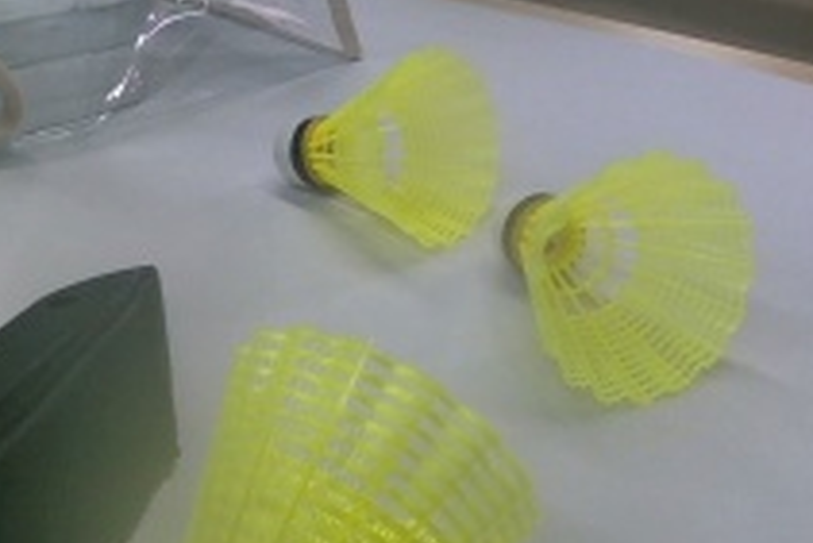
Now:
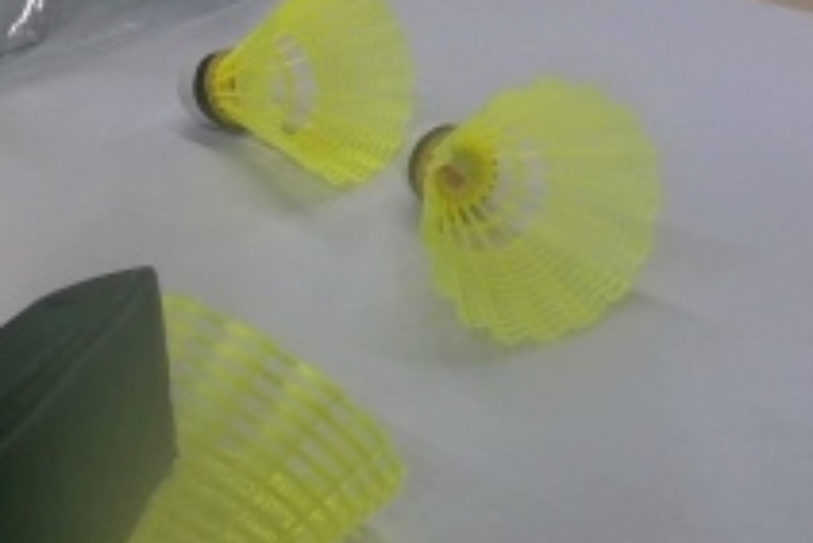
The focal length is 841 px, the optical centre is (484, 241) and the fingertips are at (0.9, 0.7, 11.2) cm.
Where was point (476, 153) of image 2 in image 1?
[570, 221]
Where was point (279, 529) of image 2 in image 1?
out of view
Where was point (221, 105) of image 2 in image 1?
[316, 167]
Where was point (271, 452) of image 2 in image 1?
[433, 490]
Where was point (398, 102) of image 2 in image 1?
[485, 170]
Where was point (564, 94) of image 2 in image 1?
[667, 167]
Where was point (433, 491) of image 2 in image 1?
out of view
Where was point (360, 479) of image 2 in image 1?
[504, 522]
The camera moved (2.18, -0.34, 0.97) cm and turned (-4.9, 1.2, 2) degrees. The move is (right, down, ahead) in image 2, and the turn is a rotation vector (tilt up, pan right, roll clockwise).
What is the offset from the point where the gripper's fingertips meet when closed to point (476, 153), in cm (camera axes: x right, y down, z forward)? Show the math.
In image 1: (570, 221)
Lens distortion: small
With the camera's turn undone = (570, 221) rotated by (4.9, -1.2, -2) degrees = (551, 146)
Shift in x = 551 - 476 = 75 px
Pixels from centre = 551 - 484 = 67 px
Depth = (focal length * move right - pixels from centre * move ahead) / shift = (841 * 2.18 - 67 * 0.97) / 75 = (1833.38 - 64.99) / 75 = 1768.39 / 75 = 23.6 cm
Right of the camera = (x - centre x) * depth / focal length = (476 - 484) * 23.6 / 841 = -0.2 cm
Down from the camera = (y - centre y) * depth / focal length = (153 - 241) * 23.6 / 841 = -2.5 cm
Offset = (right, down, depth) - fingertips = (-0.2, -2.5, 23.6) - (0.9, 0.7, 11.2) = (-1.1, -3.2, 12.4) cm
Between the fingers? no
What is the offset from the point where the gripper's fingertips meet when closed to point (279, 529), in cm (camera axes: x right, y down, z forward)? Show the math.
In image 1: out of view, so can't triangulate
Depth by eye ~ 13.1 cm
Right of the camera = (x - centre x) * depth / focal length = (279 - 484) * 13.1 / 841 = -3.2 cm
Down from the camera = (y - centre y) * depth / focal length = (529 - 241) * 13.1 / 841 = 4.5 cm
Offset = (right, down, depth) - fingertips = (-3.2, 4.5, 13.1) - (0.9, 0.7, 11.2) = (-4.1, 3.8, 1.9) cm
Between the fingers? no
